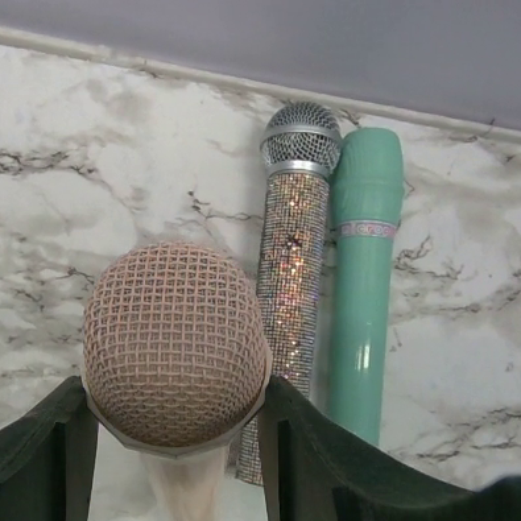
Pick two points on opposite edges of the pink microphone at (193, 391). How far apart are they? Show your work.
True size ≈ 4.5 cm
Opposite edges: (84, 344), (253, 417)
Apparent size = √((253 - 84)² + (417 - 344)²) = 184 px
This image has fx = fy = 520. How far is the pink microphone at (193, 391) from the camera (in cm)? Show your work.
Distance = focal length · true size / apparent size = 520 · 4.5 / 184 = 12.7 cm
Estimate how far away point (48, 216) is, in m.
0.33
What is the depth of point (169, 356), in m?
0.12
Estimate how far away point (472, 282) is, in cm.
36.5
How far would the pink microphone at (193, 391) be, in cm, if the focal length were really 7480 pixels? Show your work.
Distance = focal length · true size / apparent size = 7480 · 4.5 / 184 = 182.9 cm
